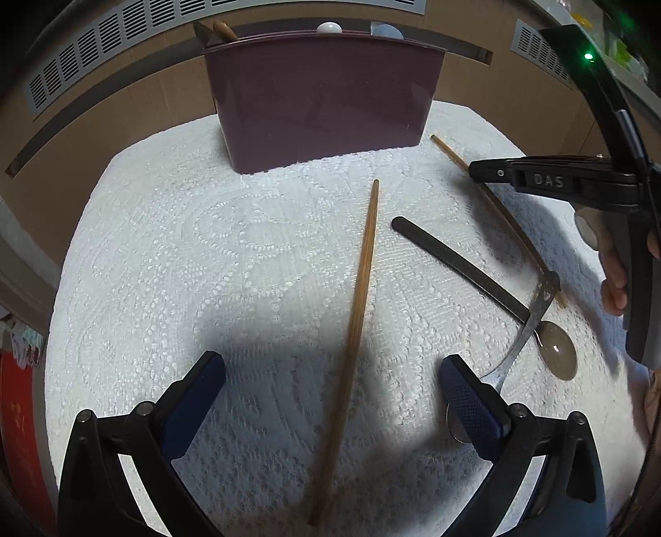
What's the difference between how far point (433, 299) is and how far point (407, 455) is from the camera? Approx. 0.040 metres
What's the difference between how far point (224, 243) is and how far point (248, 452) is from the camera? Approx. 0.056 metres
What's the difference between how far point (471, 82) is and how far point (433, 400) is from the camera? Approx. 0.183 metres
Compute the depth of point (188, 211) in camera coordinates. Approx. 0.157 metres
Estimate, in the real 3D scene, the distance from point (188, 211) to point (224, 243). Approx. 0.049 metres
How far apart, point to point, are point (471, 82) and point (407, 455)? Approx. 0.497 metres
